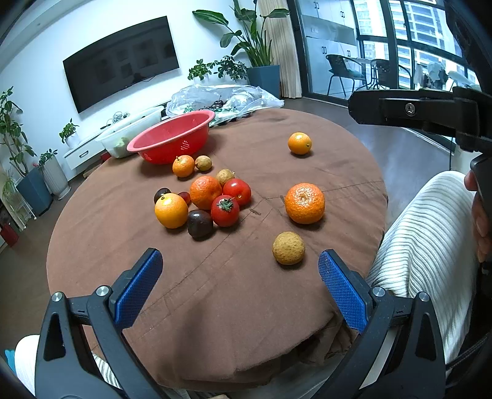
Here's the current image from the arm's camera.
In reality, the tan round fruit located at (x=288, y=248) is 2.8 centimetres wide.
